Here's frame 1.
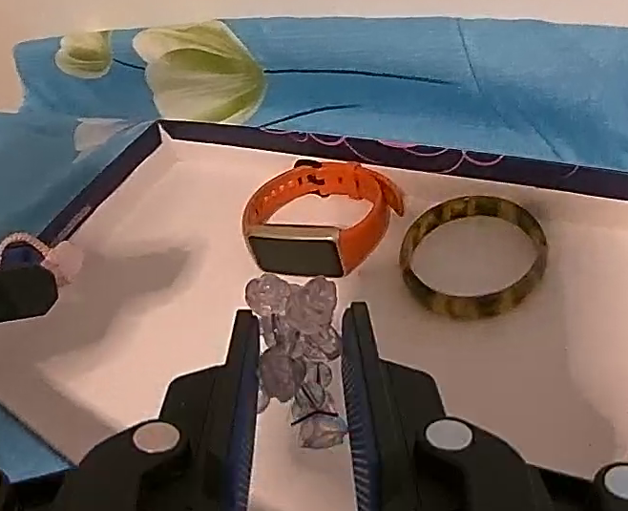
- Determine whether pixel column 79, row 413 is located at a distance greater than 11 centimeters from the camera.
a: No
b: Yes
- b: Yes
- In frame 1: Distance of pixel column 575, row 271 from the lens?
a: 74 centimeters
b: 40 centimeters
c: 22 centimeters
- c: 22 centimeters
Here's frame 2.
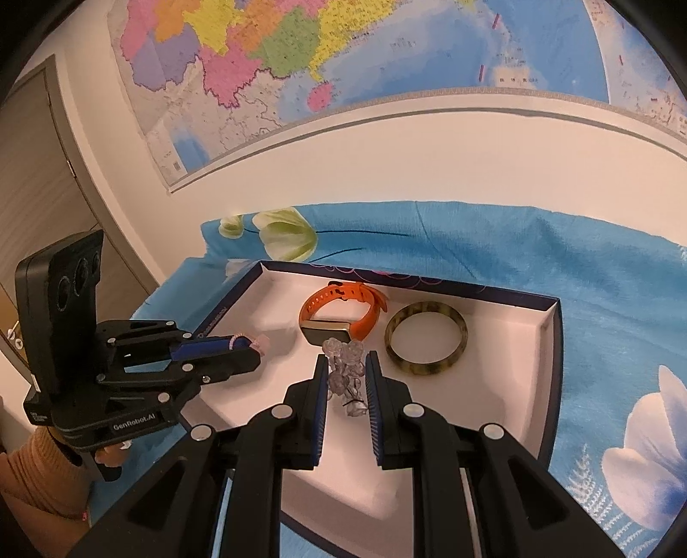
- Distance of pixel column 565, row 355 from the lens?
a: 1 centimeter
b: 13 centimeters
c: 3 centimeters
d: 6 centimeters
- b: 13 centimeters
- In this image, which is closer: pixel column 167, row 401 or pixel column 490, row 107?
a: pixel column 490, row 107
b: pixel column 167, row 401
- b: pixel column 167, row 401
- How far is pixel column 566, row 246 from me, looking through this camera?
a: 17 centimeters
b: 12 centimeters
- a: 17 centimeters
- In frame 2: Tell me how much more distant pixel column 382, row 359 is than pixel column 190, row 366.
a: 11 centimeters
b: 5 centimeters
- b: 5 centimeters
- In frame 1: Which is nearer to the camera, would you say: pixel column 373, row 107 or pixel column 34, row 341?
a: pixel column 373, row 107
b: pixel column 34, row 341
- b: pixel column 34, row 341
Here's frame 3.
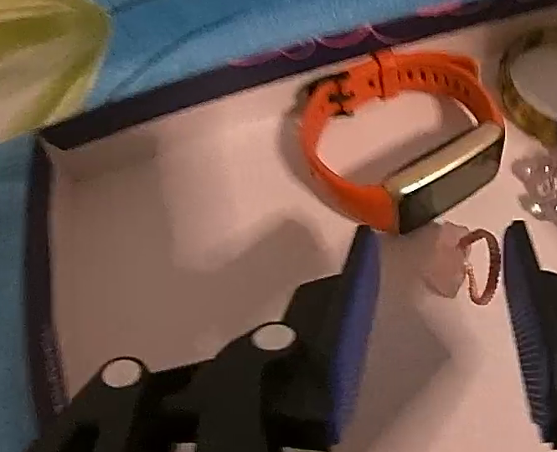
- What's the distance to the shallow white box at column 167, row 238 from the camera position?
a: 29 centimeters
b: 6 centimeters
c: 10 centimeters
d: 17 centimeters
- d: 17 centimeters
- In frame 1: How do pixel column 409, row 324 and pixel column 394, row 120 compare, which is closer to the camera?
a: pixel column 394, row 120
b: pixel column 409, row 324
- b: pixel column 409, row 324
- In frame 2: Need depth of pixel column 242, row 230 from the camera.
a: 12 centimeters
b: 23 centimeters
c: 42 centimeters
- c: 42 centimeters
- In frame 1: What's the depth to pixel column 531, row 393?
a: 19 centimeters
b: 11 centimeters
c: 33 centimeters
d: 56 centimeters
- a: 19 centimeters
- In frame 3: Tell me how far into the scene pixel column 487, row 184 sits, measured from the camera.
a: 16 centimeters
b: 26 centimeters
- a: 16 centimeters
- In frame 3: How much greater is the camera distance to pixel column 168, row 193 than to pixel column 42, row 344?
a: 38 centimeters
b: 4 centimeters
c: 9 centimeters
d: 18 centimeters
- b: 4 centimeters
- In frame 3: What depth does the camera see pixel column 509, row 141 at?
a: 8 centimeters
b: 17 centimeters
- b: 17 centimeters
